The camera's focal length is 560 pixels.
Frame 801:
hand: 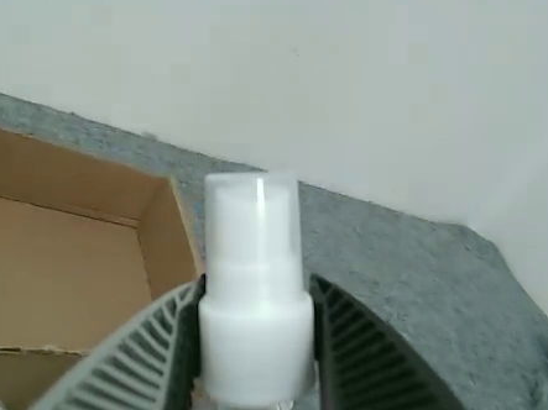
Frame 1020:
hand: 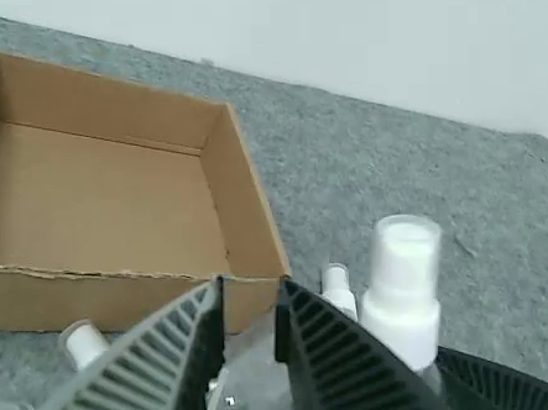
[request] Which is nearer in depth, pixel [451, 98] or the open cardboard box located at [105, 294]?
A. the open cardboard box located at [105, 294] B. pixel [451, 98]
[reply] A
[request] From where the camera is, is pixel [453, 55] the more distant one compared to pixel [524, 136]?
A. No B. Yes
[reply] A
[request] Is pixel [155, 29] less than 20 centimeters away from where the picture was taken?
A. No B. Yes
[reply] A
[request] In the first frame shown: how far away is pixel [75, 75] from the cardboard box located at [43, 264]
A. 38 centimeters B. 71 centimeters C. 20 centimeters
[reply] C
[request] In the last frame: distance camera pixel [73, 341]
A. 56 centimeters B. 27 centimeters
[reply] B
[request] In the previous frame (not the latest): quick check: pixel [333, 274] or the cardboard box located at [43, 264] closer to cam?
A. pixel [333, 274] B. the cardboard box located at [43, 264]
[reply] B
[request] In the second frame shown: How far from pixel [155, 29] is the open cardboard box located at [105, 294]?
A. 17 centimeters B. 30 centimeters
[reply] B
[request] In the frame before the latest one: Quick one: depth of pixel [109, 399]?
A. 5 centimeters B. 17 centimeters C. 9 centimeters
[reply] C
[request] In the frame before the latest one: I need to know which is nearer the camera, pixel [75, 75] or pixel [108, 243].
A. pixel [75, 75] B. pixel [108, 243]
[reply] B
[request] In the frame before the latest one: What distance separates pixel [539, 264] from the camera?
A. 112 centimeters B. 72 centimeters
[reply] B
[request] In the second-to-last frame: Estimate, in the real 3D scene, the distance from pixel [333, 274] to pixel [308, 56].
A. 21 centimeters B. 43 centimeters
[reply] A
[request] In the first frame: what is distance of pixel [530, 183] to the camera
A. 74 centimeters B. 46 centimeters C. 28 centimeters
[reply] A
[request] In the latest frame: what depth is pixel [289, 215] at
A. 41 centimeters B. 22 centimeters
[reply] A
